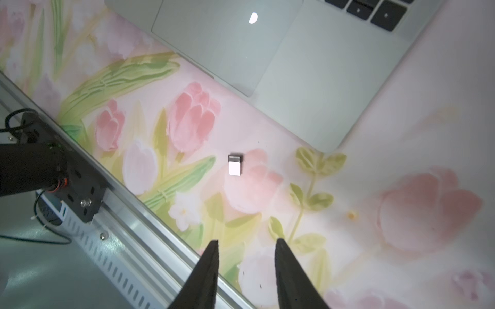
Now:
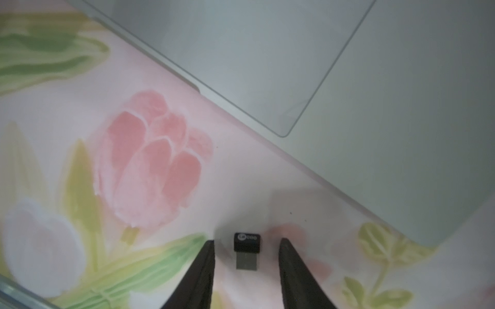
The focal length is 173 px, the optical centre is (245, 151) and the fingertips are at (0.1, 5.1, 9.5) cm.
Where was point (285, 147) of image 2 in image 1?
[252, 103]
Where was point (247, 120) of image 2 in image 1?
[234, 90]
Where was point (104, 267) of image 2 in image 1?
[165, 176]
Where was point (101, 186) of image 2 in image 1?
[169, 130]
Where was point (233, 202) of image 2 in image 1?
[229, 137]
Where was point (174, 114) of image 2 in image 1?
[204, 92]
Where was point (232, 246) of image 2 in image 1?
[227, 162]
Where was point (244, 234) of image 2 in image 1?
[234, 155]
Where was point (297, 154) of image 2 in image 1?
[257, 105]
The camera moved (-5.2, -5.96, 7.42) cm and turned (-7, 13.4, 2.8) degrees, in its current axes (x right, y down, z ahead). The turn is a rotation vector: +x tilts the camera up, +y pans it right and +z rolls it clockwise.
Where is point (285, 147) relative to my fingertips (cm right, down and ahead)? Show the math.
Same point in image 1: (252, 103)
Lens distortion: small
Without the rotation = (252, 103) rotated by (7, -13.4, -2.8) degrees = (207, 79)
Parallax in x = 207 - 285 = -78 px
Pixels from centre = 207 - 245 = -38 px
Depth = (focal length · move right - pixels from centre · move ahead) / parallax = (173 · (-5.2) - (-38) · 7.42) / (-78) = (-899.6 - (-281.96)) / (-78) = -617.64 / (-78) = 7.9 cm
Right of the camera = (x - centre x) · depth / focal length = (285 - 245) · 7.9 / 173 = 1.8 cm
Down from the camera = (y - centre y) · depth / focal length = (147 - 151) · 7.9 / 173 = -0.2 cm
Offset = (right, down, depth) - fingertips = (1.8, -0.2, 7.9) - (0.1, 5.1, 9.5) = (1.7, -5.3, -1.6) cm
If I closed now, would that point be between the fingertips? no
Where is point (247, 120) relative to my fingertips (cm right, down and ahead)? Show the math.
Same point in image 1: (234, 90)
Lens distortion: small
Without the rotation = (234, 90) rotated by (7, -13.4, -2.8) degrees = (186, 63)
Parallax in x = 186 - 247 = -61 px
Pixels from centre = 186 - 245 = -59 px
Depth = (focal length · move right - pixels from centre · move ahead) / parallax = (173 · (-5.2) - (-59) · 7.42) / (-61) = (-899.6 - (-437.78)) / (-61) = -461.82 / (-61) = 7.6 cm
Right of the camera ≈ 0.1 cm
Down from the camera ≈ -1.2 cm
Offset = (right, down, depth) - fingertips = (0.1, -1.2, 7.6) - (0.1, 5.1, 9.5) = (0.0, -6.3, -1.9) cm
If I closed now, would that point be between the fingertips? no
